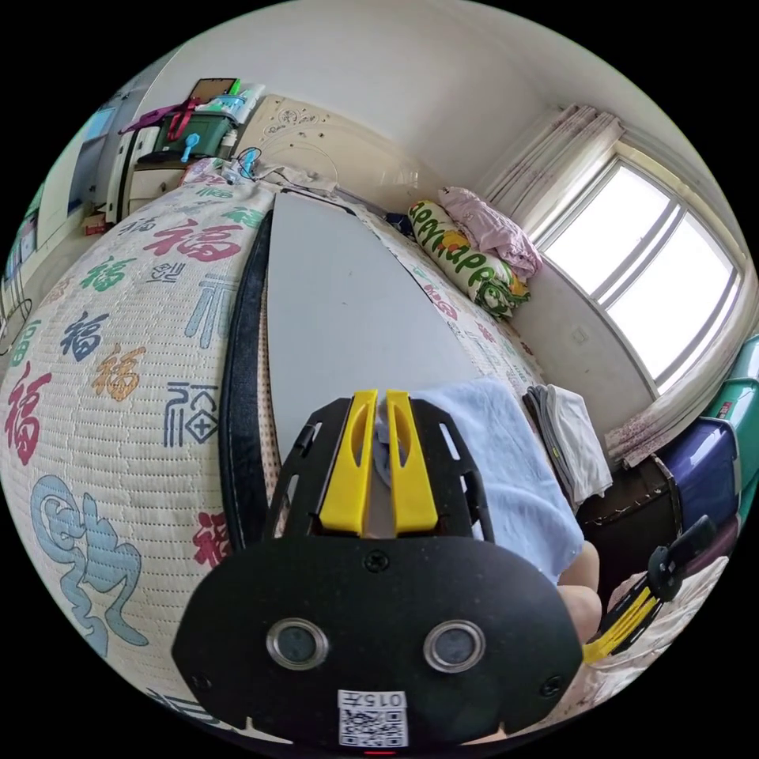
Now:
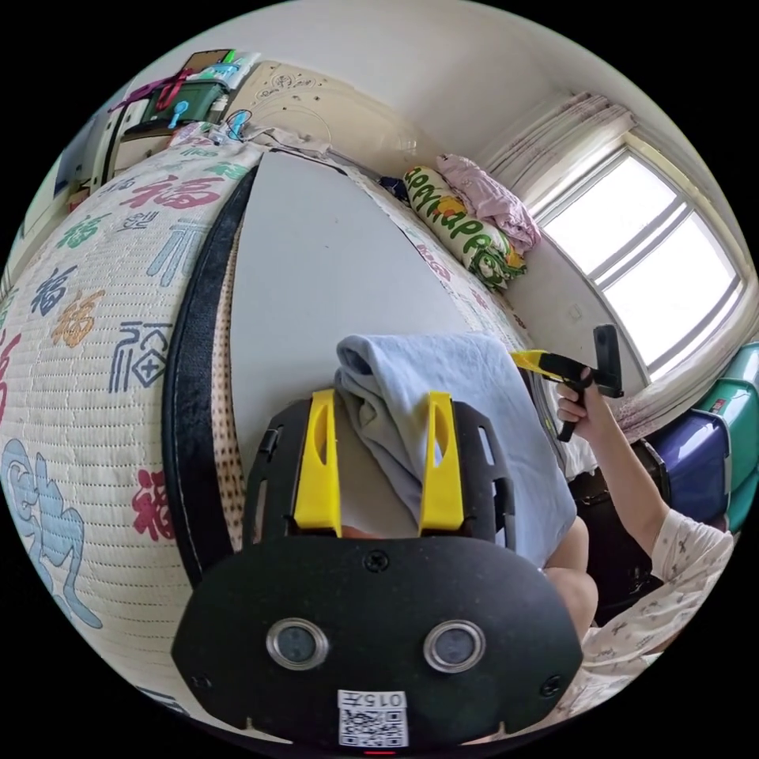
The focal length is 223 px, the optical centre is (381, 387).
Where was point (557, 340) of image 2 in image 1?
[564, 364]
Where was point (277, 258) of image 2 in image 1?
[302, 320]
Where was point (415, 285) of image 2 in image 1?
[424, 333]
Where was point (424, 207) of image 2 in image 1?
[429, 242]
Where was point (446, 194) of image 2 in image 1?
[449, 228]
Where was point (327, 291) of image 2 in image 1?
[349, 351]
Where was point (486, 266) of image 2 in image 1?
[491, 297]
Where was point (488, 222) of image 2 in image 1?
[490, 254]
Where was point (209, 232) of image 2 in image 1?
[238, 291]
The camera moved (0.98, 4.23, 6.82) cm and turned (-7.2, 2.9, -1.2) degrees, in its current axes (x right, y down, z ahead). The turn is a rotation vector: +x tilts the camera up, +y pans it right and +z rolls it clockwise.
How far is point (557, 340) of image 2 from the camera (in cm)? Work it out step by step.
Same point in image 1: (564, 364)
Lens distortion: too large to triangulate
Depth ≈ 178.1 cm
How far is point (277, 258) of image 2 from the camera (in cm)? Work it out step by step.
Same point in image 1: (302, 320)
Lens distortion: too large to triangulate
Depth ≈ 36.2 cm
